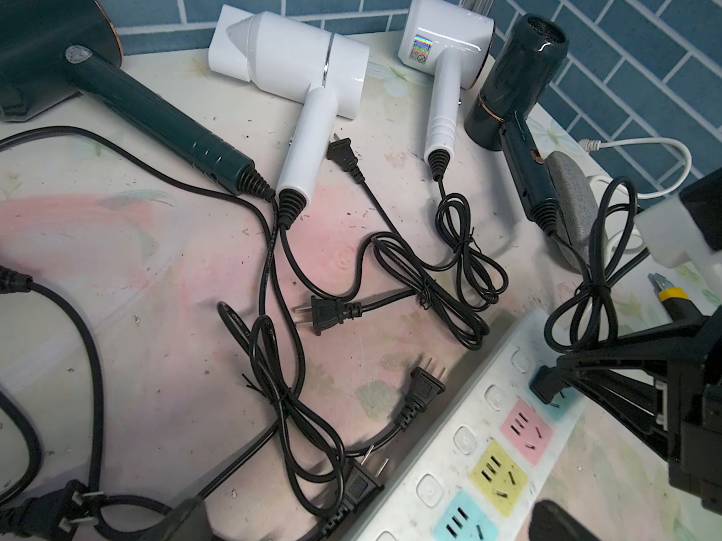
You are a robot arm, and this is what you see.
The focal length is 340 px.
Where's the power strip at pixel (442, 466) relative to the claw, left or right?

right

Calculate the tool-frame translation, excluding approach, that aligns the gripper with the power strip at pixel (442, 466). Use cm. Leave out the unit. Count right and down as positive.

(5, 10)

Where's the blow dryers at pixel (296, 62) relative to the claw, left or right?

left

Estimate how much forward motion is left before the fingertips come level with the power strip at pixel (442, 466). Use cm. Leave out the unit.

9

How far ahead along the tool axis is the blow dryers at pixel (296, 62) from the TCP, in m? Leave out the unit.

0.33

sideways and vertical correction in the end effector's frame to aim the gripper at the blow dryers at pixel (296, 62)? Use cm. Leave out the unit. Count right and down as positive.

(-7, -14)

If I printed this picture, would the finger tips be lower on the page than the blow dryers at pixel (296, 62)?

yes

